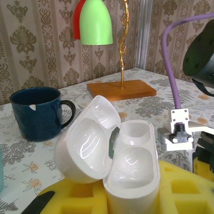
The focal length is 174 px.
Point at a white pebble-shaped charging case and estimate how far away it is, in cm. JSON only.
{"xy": [131, 165], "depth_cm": 6.9}
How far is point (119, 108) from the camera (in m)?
0.496
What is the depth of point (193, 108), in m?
0.540
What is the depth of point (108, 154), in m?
0.071
